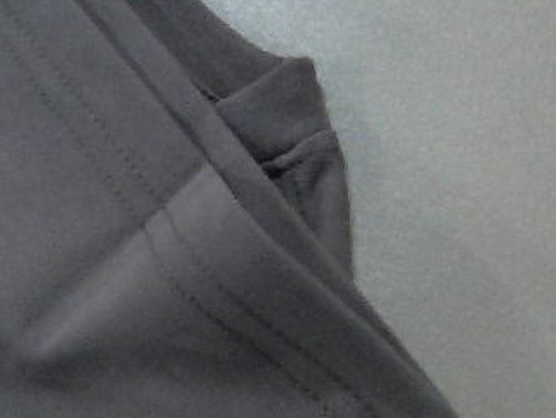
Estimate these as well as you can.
1. The spot at pixel column 352, row 214 — depth?
A) 6 centimetres
B) 17 centimetres
C) 10 centimetres
B
2. For this image, determine the depth of the spot at pixel column 263, row 40.
A) 19 centimetres
B) 40 centimetres
A
3. Estimate the distance that separates the spot at pixel column 452, row 50 and the spot at pixel column 69, row 144.
A) 9 centimetres
B) 19 centimetres
A
4. Estimate the distance that separates the spot at pixel column 495, row 371 and the spot at pixel column 263, row 40.
A) 4 centimetres
B) 9 centimetres
B
